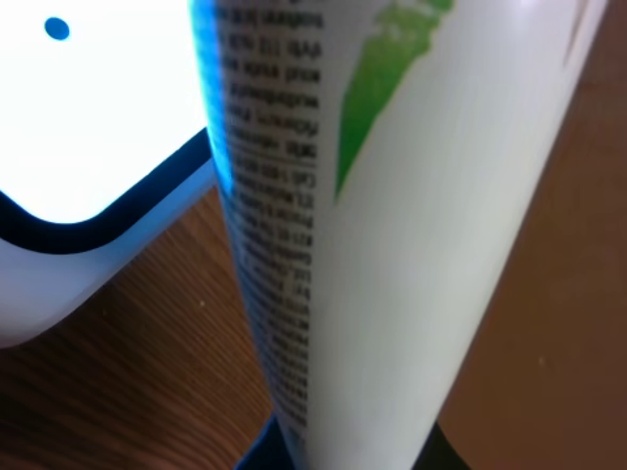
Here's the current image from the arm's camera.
Of pixel [75, 364] and pixel [477, 366], the shallower in depth is pixel [75, 364].
Of pixel [470, 387] and pixel [563, 183], the shallower in depth is pixel [563, 183].
Of pixel [1, 252] and pixel [605, 236], the shallower in depth is pixel [1, 252].
The real-world distance between pixel [504, 417] and pixel [605, 236] is approximately 8 in.
The picture puts pixel [504, 417] at a depth of 13 in.
